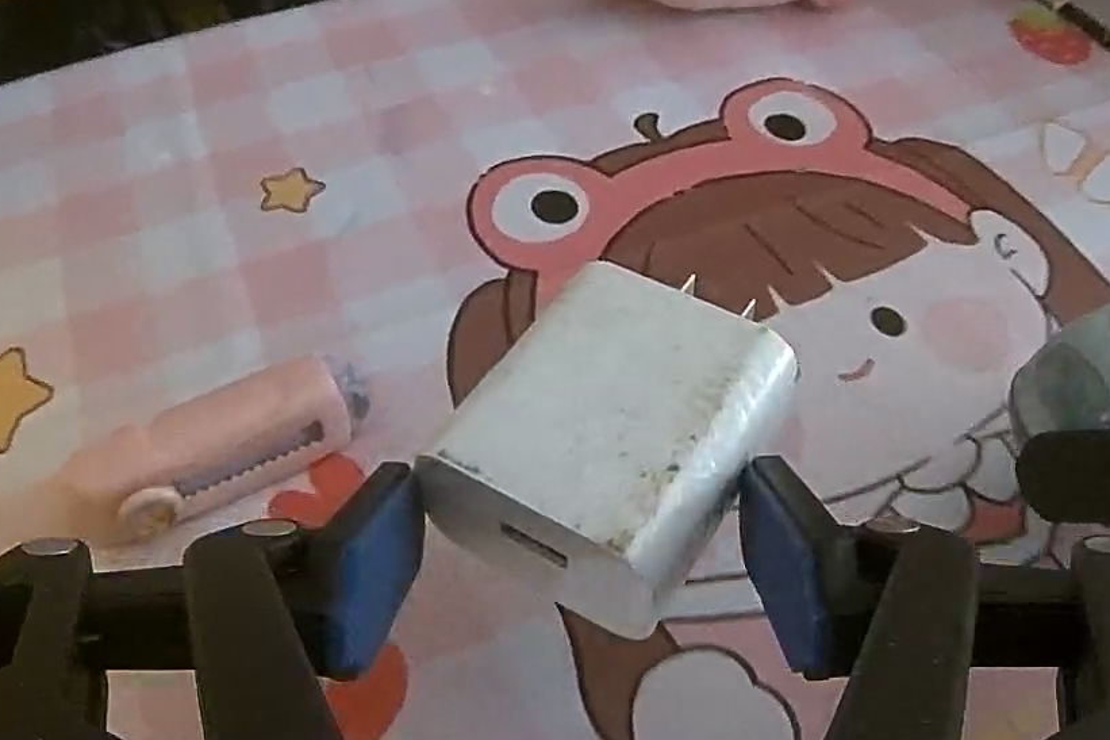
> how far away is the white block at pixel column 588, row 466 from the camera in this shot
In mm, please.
approximately 139mm
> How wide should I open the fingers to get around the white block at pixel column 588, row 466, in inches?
approximately 1.6in
